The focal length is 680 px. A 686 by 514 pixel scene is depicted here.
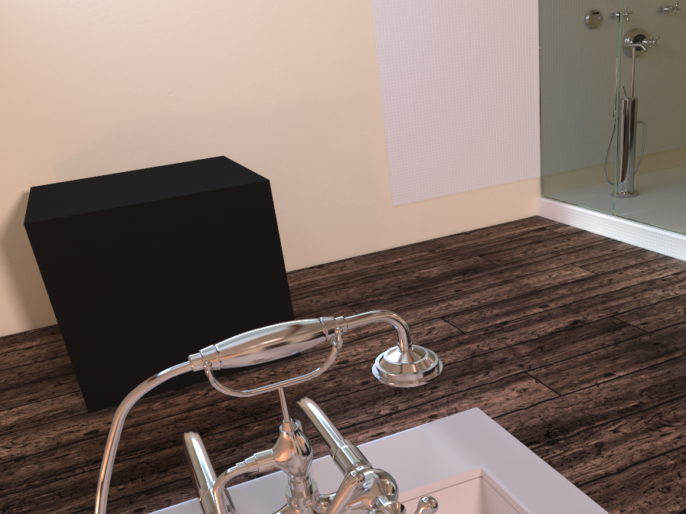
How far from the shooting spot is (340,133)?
12.6 ft

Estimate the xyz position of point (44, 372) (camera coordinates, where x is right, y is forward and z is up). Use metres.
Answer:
(-1.33, 3.01, -0.51)

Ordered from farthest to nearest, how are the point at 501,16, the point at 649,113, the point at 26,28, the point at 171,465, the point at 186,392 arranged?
the point at 501,16, the point at 649,113, the point at 26,28, the point at 186,392, the point at 171,465

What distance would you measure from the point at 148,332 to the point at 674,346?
2.03m

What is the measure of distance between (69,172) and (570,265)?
8.48ft

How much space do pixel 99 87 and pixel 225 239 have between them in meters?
1.27

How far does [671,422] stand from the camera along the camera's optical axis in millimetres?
2131

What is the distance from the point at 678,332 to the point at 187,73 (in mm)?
2568

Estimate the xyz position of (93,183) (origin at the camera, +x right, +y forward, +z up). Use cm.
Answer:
(-107, 293, 31)

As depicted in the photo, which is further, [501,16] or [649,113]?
[501,16]

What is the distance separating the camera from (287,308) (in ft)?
9.13

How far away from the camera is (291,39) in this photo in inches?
142

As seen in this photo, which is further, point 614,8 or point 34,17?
point 614,8

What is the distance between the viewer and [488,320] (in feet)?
9.89

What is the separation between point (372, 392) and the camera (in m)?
2.53

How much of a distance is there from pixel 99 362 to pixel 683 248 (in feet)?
9.23

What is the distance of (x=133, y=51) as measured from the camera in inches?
131

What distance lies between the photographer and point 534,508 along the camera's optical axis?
88 centimetres

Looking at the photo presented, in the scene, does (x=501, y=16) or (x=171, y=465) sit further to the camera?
(x=501, y=16)

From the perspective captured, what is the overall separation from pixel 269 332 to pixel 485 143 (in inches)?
149

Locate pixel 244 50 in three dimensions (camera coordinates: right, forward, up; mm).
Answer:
(-504, 3528, 1056)

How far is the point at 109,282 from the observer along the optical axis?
248 cm

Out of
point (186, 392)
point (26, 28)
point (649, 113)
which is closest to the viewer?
point (186, 392)
